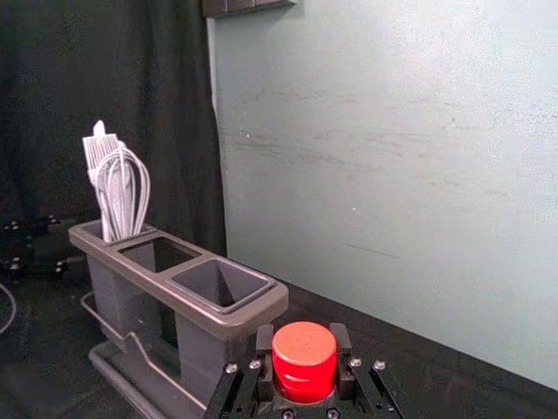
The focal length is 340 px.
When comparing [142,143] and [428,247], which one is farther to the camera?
[142,143]

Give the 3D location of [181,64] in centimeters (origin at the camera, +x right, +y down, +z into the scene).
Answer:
(-24.6, -37.1, 86.7)

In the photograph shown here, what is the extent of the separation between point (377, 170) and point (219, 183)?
472 millimetres

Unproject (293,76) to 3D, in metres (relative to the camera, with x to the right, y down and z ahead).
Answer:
(0.034, -0.306, 0.784)

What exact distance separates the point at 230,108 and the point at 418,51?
19.52 inches

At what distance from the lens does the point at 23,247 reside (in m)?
0.401

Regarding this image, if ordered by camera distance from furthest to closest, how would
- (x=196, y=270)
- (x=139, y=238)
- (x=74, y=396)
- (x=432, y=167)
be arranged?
(x=432, y=167) > (x=74, y=396) > (x=139, y=238) > (x=196, y=270)

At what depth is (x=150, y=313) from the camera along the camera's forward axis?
1.152 feet

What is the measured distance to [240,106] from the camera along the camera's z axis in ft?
2.973

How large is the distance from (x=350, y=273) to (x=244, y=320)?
66.3 centimetres

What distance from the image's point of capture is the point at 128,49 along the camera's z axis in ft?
2.618

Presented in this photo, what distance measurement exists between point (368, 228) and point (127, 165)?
0.568 meters

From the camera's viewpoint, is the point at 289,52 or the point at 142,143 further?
the point at 142,143

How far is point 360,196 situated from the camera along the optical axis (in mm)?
760

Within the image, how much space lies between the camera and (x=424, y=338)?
43.0 cm

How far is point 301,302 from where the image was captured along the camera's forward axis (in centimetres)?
50.3

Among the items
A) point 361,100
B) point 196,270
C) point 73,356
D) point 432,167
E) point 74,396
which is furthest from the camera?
point 361,100

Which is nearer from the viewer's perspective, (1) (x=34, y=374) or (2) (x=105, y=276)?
(2) (x=105, y=276)

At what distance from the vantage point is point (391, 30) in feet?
2.069

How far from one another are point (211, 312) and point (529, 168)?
0.589m

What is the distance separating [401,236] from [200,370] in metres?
0.575

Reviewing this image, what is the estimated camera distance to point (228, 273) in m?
0.268

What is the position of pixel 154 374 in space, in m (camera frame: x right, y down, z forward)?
(-0.130, 0.172, 0.359)
